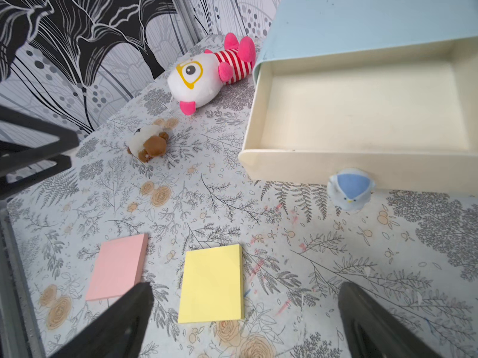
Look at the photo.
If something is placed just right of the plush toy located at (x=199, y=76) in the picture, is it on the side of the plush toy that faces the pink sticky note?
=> no
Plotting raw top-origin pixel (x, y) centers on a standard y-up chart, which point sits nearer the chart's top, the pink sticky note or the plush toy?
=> the pink sticky note
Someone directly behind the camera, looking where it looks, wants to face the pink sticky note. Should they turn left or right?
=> left
